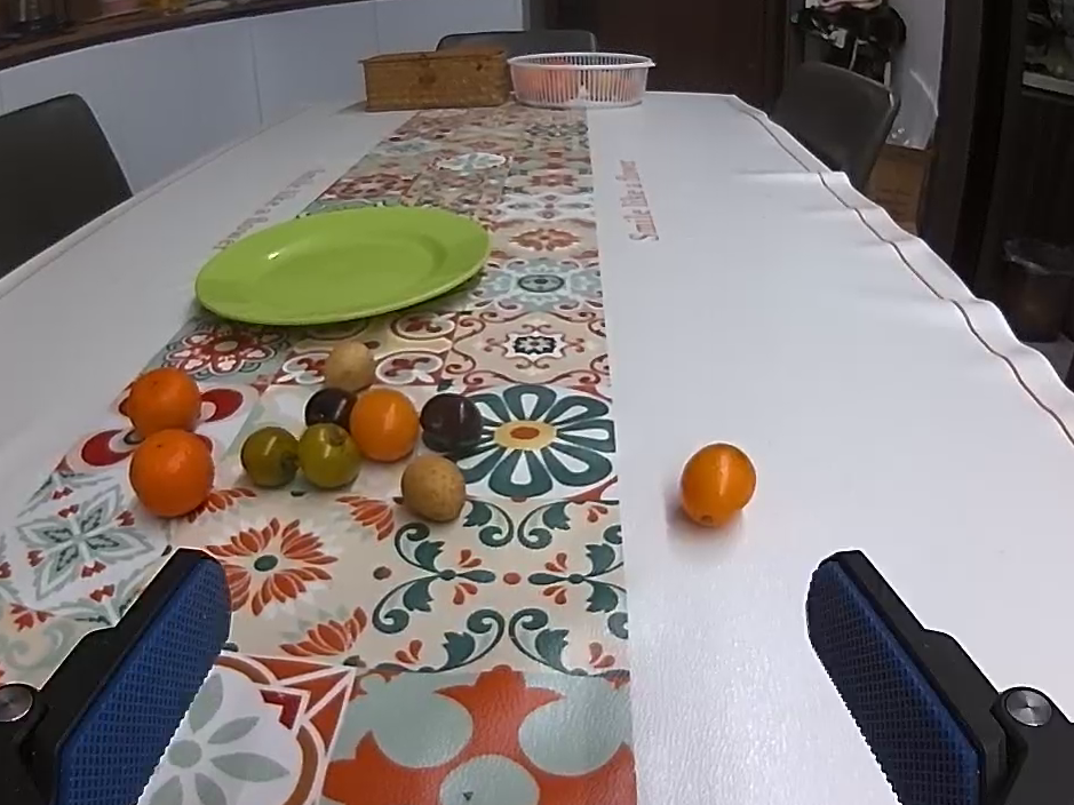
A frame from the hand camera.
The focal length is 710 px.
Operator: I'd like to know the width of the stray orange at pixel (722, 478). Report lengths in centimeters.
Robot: To grasp the stray orange at pixel (722, 478), the gripper must open about 3.3 centimetres.
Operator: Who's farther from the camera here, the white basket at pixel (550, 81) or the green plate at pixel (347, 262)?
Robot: Between the white basket at pixel (550, 81) and the green plate at pixel (347, 262), the more distant from the lens is the white basket.
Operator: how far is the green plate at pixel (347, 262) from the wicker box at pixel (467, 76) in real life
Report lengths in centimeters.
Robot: A straight line from the wicker box at pixel (467, 76) to the green plate at pixel (347, 262) would be 76.4 centimetres long.
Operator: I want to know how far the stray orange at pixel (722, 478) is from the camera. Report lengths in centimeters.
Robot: By my estimate, the stray orange at pixel (722, 478) is 26.7 centimetres from the camera.
